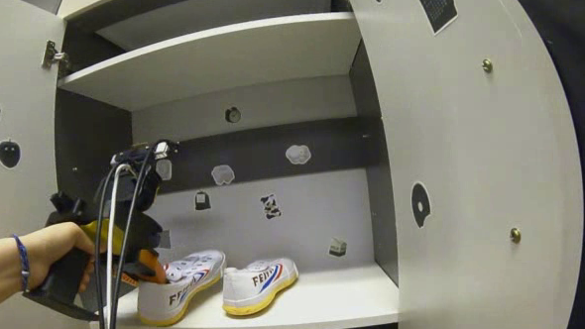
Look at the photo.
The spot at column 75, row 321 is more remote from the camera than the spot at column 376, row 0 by 2.5 in.
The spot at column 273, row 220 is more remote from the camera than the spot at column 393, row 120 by 12.6 in.
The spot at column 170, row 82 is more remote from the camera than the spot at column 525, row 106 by 18.5 in.
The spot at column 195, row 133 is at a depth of 27.5 in.
